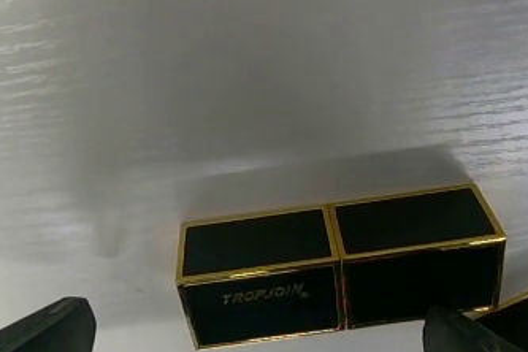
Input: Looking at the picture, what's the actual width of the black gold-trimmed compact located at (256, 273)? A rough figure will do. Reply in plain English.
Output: The black gold-trimmed compact located at (256, 273) is approximately 4 cm in width.
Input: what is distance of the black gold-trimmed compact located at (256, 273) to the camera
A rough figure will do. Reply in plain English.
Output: The range from the camera to the black gold-trimmed compact located at (256, 273) is 14 cm.
